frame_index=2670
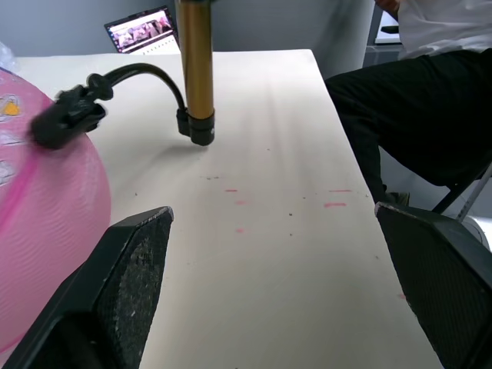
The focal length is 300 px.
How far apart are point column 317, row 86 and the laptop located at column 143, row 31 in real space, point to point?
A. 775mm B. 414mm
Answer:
A
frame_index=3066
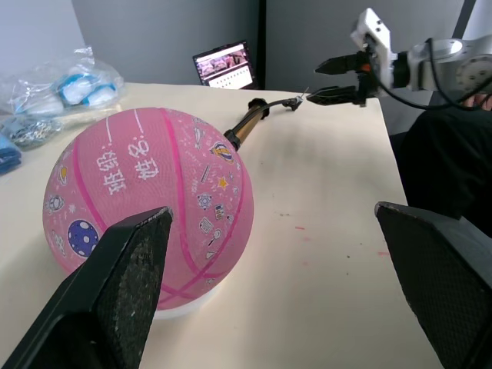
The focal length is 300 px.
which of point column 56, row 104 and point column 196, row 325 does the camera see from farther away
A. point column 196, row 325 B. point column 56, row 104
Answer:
B
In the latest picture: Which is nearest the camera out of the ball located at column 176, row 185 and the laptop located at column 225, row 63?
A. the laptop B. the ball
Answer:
B
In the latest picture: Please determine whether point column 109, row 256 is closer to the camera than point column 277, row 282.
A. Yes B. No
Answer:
A
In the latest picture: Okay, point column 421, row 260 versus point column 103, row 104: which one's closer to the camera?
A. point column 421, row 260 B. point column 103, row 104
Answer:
A
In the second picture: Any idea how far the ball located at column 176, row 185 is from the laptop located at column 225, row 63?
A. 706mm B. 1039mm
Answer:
B
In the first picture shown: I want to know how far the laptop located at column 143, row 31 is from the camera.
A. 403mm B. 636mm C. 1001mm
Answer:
C
